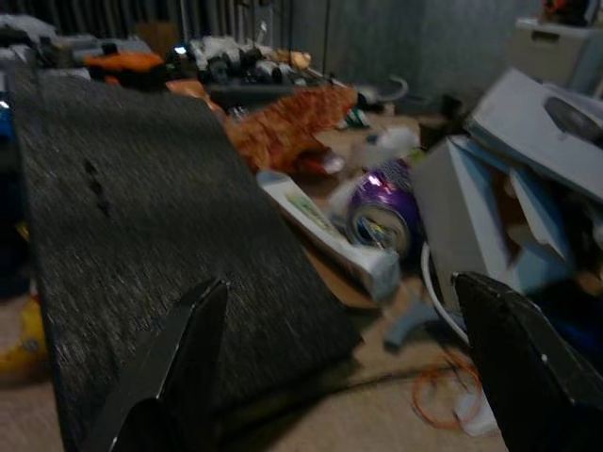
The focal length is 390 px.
Input: The white tube-like pack seen at [325, 240] to the spot at [240, 358], how far, in inches? Just the number.
Output: 4.6
Input: Find the distance between the purple can seen at [386, 212] and the camera. Measure in inches. Just the number.
Output: 10.9
Input: Estimate depth: the white tube-like pack seen at [325, 240]. Measure in inches. Just the number.
Output: 10.5
Input: If you measured straight from the spot at [345, 276] to the purple can seen at [386, 212] with a ruler, what would you get, in inches? Just the number.
Output: 2.2
Input: How far does the camera sit from the spot at [240, 358], in inches? Just the number.
Output: 6.8
Input: Check whether the distance from the camera to the spot at [556, 256] is below 20 inches. Reply YES or NO.
Output: YES.
